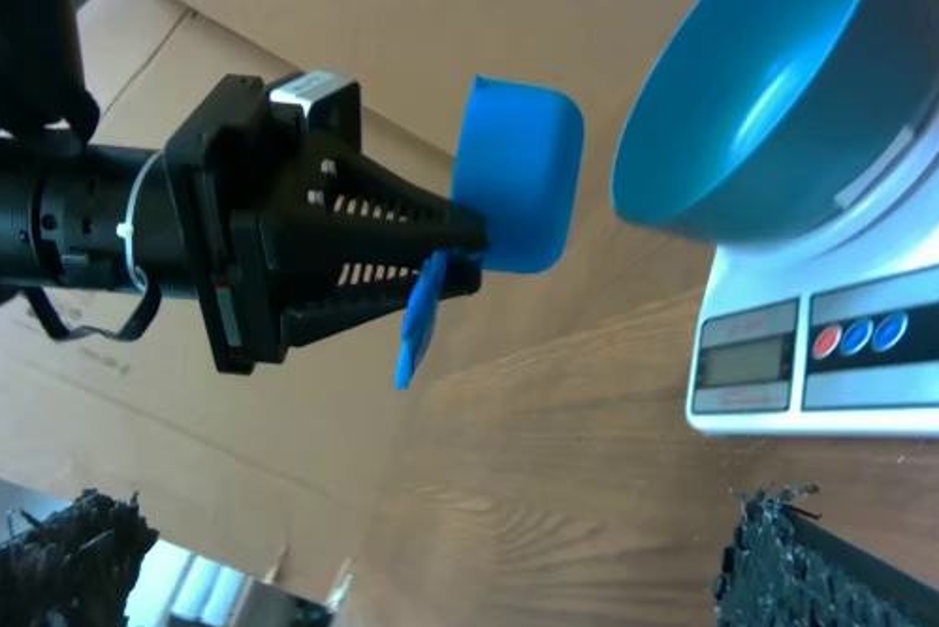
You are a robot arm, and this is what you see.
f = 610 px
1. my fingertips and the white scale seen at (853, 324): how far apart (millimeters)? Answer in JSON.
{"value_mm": 236}
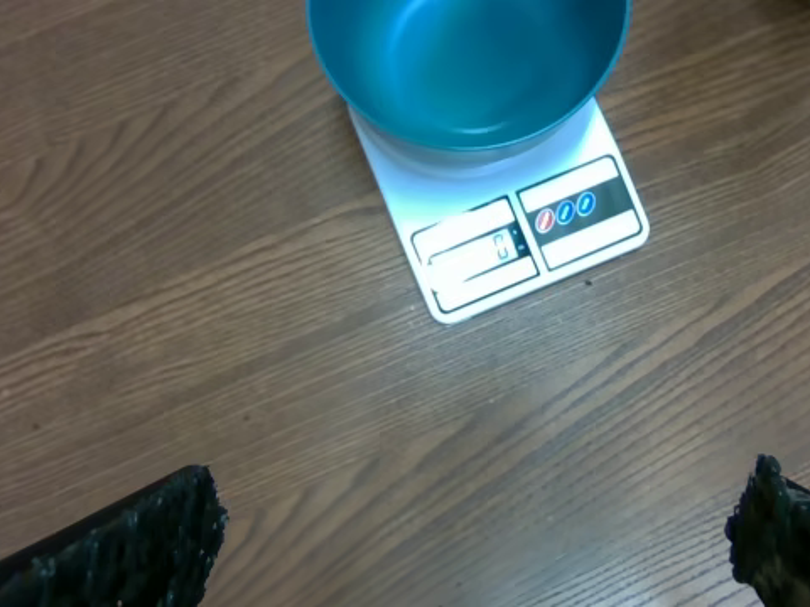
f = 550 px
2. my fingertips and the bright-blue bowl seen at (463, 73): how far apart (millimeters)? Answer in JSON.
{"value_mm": 306}
